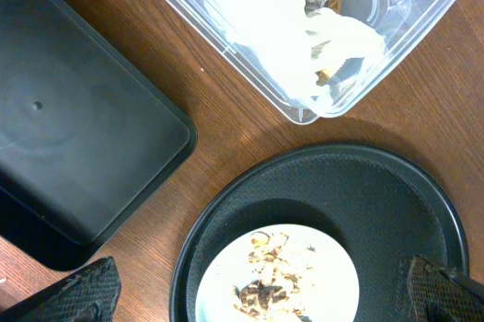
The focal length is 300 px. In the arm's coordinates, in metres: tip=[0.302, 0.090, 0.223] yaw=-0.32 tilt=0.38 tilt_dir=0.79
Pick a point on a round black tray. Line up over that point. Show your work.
Round black tray: pixel (342, 189)
Spot straight below the gripper: (228, 172)
Offset right in the picture ≈ 0.131 m
Offset up in the picture ≈ -0.021 m
Picture right, in the arm's axes = (cos(yaw), sin(yaw)) = (cos(-0.32), sin(-0.32)) = (0.949, -0.315)
Picture up, in the arm's axes = (-sin(yaw), cos(yaw)) = (0.315, 0.949)
Move = offset right × picture right + offset up × picture up = 0.131 × (0.949, -0.315) + (-0.021) × (0.315, 0.949) = (0.118, -0.061) m
Goal = tip + move = (0.302, 0.090) + (0.118, -0.061) = (0.420, 0.029) m
Length of the move = √(0.118² + (-0.061)²) = 0.133 m
Lined up to begin with (within 0.02 m)? 0.133 ≥ 0.02, so no
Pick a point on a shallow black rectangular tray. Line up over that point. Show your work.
Shallow black rectangular tray: pixel (85, 138)
Spot straight below the gripper: (228, 172)
Offset right in the picture ≈ -0.140 m
Offset up in the picture ≈ 0.036 m
Picture right, in the arm's axes = (cos(yaw), sin(yaw)) = (cos(-0.32), sin(-0.32)) = (0.949, -0.315)
Picture up, in the arm's axes = (-sin(yaw), cos(yaw)) = (0.315, 0.949)
Move = offset right × picture right + offset up × picture up = -0.140 × (0.949, -0.315) + 0.036 × (0.315, 0.949) = (-0.122, 0.078) m
Goal = tip + move = (0.302, 0.090) + (-0.122, 0.078) = (0.180, 0.168) m
Length of the move = √((-0.122)² + 0.078²) = 0.145 m
Lined up to begin with (within 0.02 m)? 0.145 ≥ 0.02, so no
